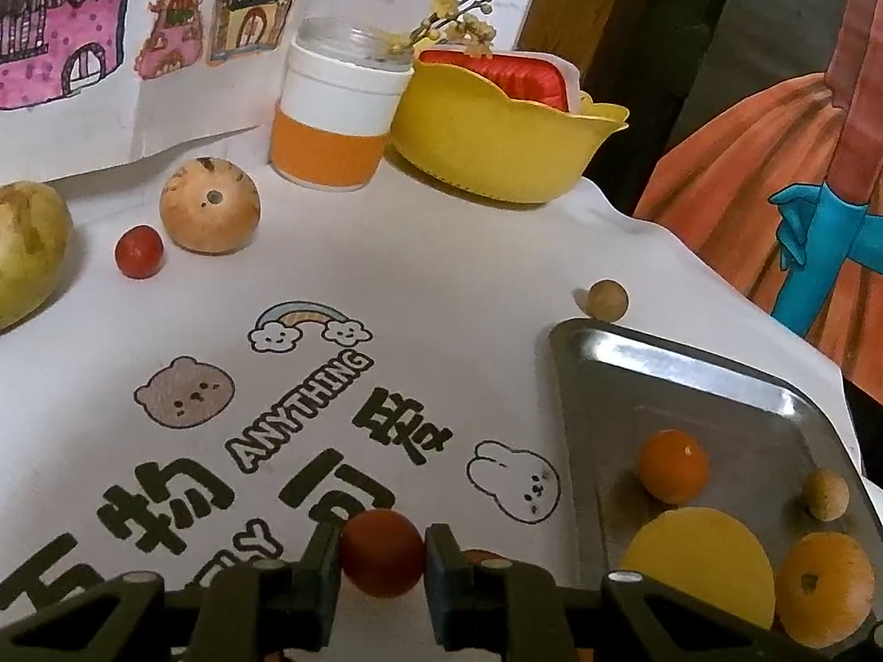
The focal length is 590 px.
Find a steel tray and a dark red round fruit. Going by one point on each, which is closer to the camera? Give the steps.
Steel tray: pixel (694, 376), depth ≈ 31.7 cm
Dark red round fruit: pixel (379, 552), depth ≈ 14.0 cm
Comparison: 14.0 < 31.7
Closer: dark red round fruit
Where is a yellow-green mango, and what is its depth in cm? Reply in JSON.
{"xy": [9, 256], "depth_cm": 19.2}
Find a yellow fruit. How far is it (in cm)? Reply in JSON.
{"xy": [698, 563], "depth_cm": 15.8}
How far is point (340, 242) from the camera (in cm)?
34.0
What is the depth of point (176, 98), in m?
0.283
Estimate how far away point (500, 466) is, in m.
0.236
